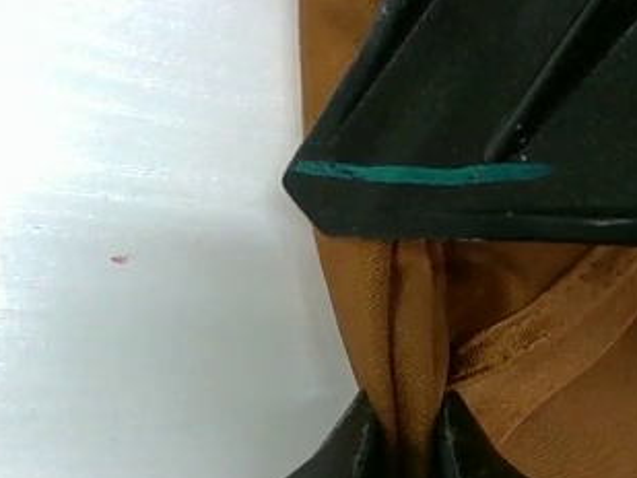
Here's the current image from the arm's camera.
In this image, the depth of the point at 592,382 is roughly 6 in.
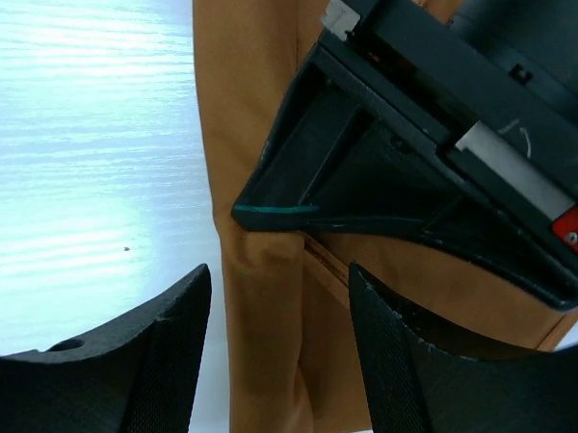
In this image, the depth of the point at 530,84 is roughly 3 in.
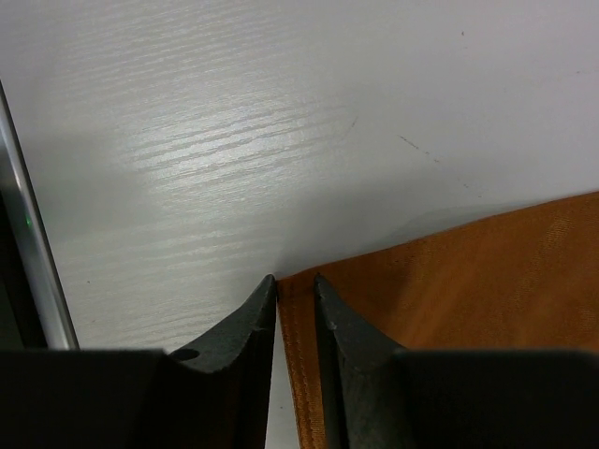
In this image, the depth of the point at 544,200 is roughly 6 in.
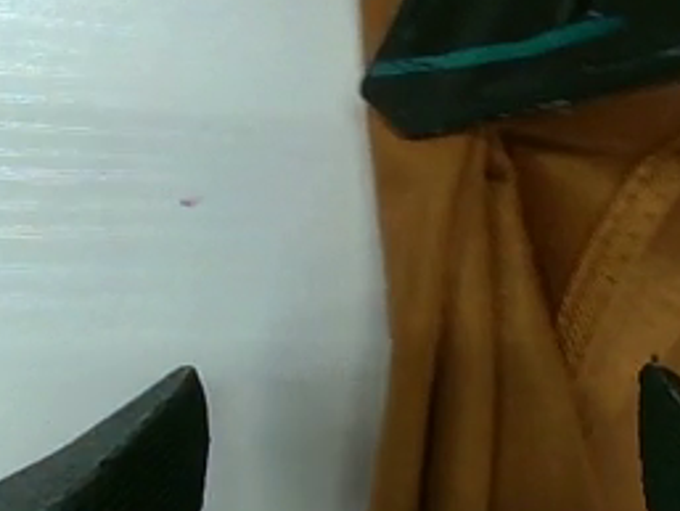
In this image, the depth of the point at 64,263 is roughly 6 in.
